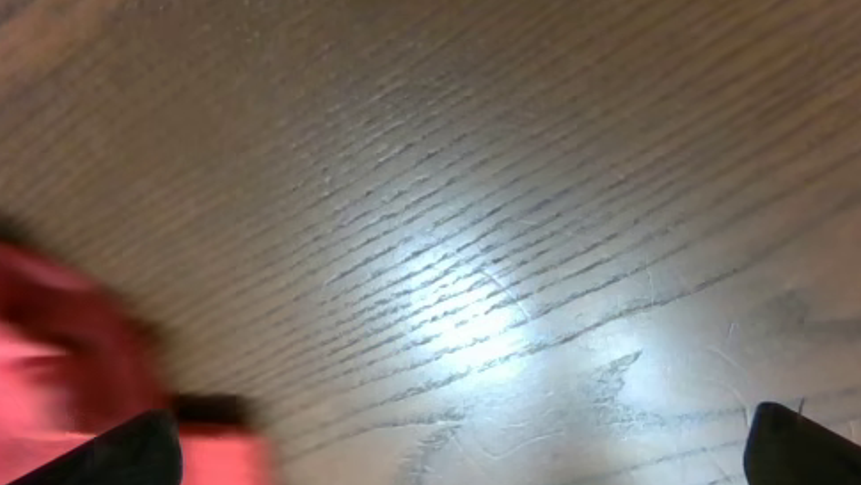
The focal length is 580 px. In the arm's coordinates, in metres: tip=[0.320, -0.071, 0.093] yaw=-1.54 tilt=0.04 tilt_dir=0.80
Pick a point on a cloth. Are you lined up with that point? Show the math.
Cloth: at (23, 350)
Where the gripper would land: (469, 224)
Error right in the image ≈ -0.157 m
Error up in the image ≈ -0.045 m
Image right, in the arm's axes = (cos(yaw), sin(yaw)) = (cos(-1.54), sin(-1.54)) = (0.031, -1.000)
Image up, in the arm's axes = (-sin(yaw), cos(yaw)) = (1.000, 0.031)
Move = error right × image right + error up × image up = -0.157 × (0.031, -1.000) + (-0.045) × (1.000, 0.031) = (-0.050, 0.156) m
New position = tip + move = (0.320, -0.071) + (-0.050, 0.156) = (0.270, 0.085) m
Distance to move = √((-0.050)² + 0.156²) = 0.164 m
Lined up (within 0.02 m)? 0.164 ≥ 0.02, so no
